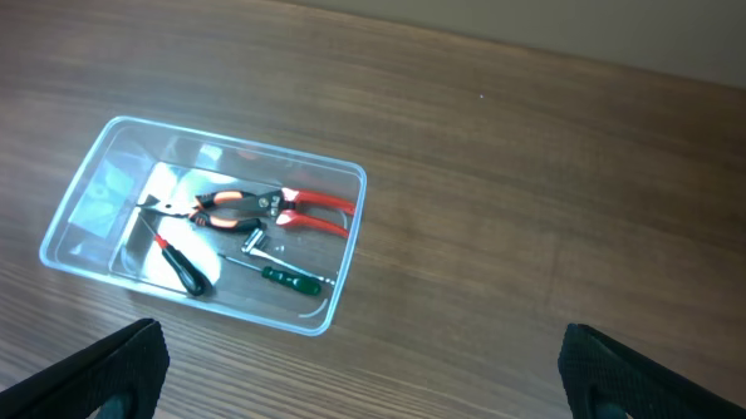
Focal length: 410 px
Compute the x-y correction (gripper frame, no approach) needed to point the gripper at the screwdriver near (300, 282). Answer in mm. left 75 millimetres, down 226 millimetres
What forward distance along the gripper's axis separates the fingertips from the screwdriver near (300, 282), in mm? 320 millimetres
